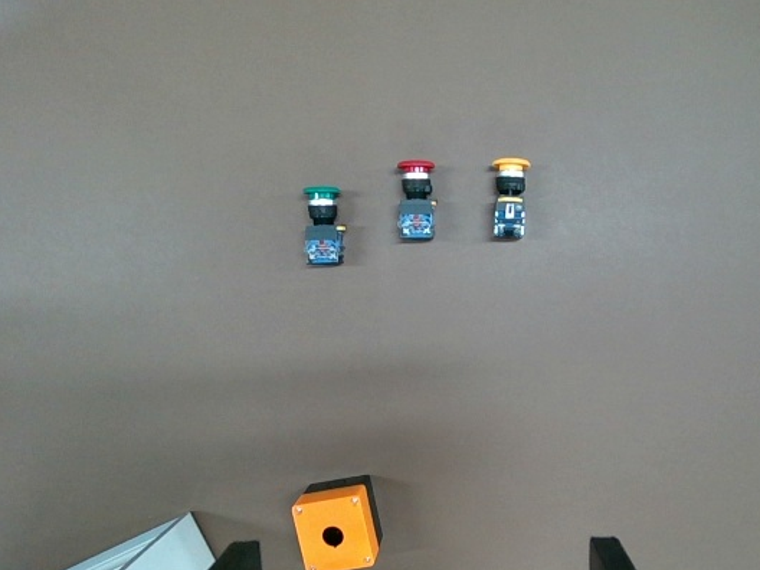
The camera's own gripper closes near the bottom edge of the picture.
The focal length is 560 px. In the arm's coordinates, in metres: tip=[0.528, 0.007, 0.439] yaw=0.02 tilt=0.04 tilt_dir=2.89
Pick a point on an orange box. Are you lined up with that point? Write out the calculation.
Orange box: at (336, 517)
Spot straight below the gripper: (465, 358)
Gap right in the picture ~ -0.132 m
Gap up in the picture ~ -0.155 m
Picture right, in the arm's axes = (cos(yaw), sin(yaw)) = (cos(0.02), sin(0.02)) = (1.000, 0.020)
Picture up, in the arm's axes = (-sin(yaw), cos(yaw)) = (-0.020, 1.000)
Move = gap right * picture right + gap up * picture up = -0.132 * (1.000, 0.020) + (-0.155) * (-0.020, 1.000) = (-0.129, -0.158) m
Goal = tip + move = (0.528, 0.007) + (-0.129, -0.158) = (0.399, -0.151) m
Length of the move = sqrt((-0.129)**2 + (-0.158)**2) = 0.204 m
Lined up (within 0.02 m)? 0.204 >= 0.02, so no
